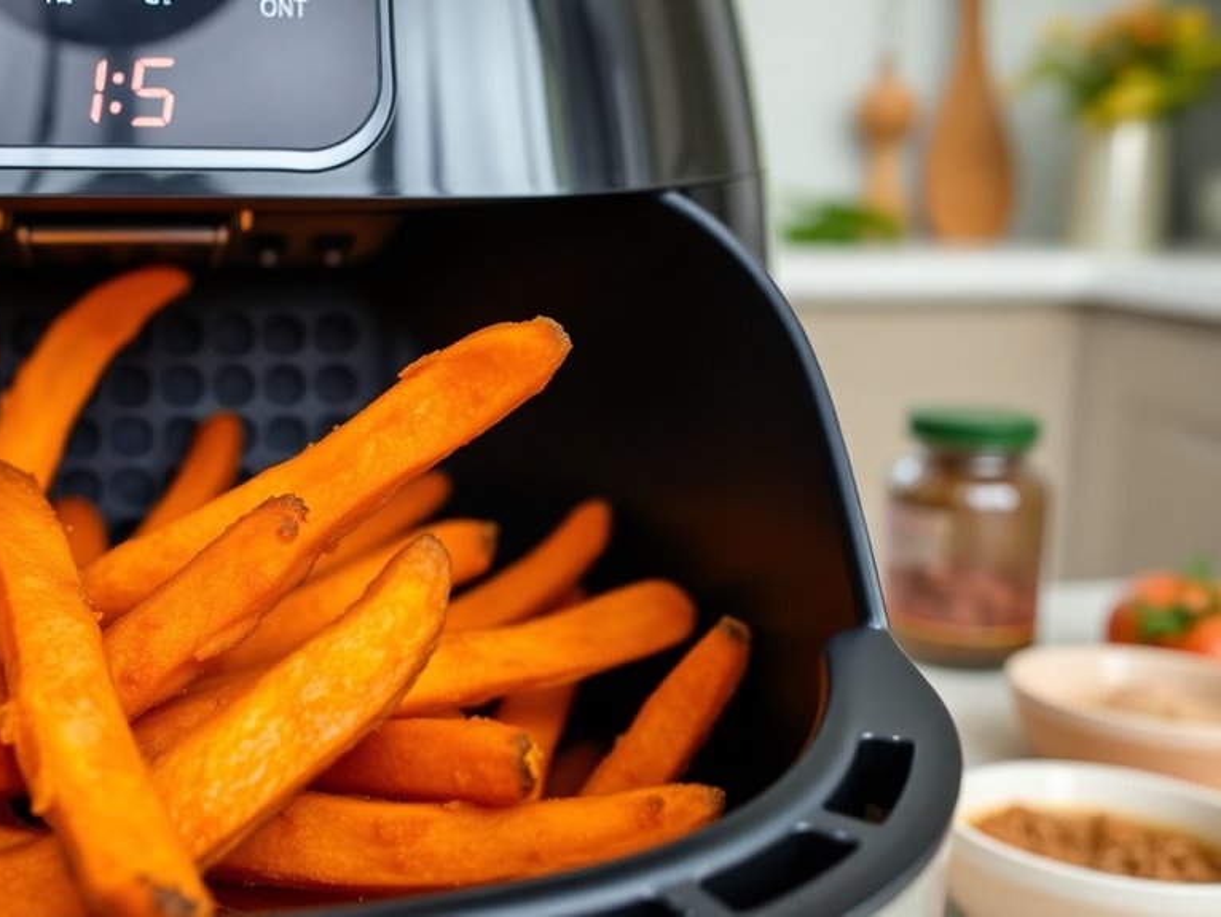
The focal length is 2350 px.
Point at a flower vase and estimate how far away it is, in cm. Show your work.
Position in the image: (1121, 187)
Endpoints: (1108, 251), (1135, 118)
Apparent size = sqrt((1135 - 1108)**2 + (251 - 118)**2) = 136 px
Real size ~ 11.7 cm
Depth = focal length * real size / apparent size = 2350 * 11.7 / 136 = 202.2 cm
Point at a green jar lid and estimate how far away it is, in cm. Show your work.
Position in the image: (974, 426)
Endpoints: (910, 423), (1036, 431)
Apparent size = sqrt((1036 - 910)**2 + (431 - 423)**2) = 126 px
Real size ~ 5.8 cm
Depth = focal length * real size / apparent size = 2350 * 5.8 / 126 = 108.2 cm
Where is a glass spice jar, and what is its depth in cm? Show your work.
Position in the image: (965, 536)
Endpoints: (958, 664), (971, 410)
Apparent size = sqrt((971 - 958)**2 + (664 - 410)**2) = 254 px
Real size ~ 11.8 cm
Depth = focal length * real size / apparent size = 2350 * 11.8 / 254 = 109.2 cm
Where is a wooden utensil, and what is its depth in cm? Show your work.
Position in the image: (887, 139)
Endpoints: (887, 56), (887, 214)
Apparent size = 214 - 56 = 158 px
Real size ~ 14.5 cm
Depth = focal length * real size / apparent size = 2350 * 14.5 / 158 = 215.7 cm
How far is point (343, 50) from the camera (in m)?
0.719
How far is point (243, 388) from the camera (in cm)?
83.7
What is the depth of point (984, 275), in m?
1.823
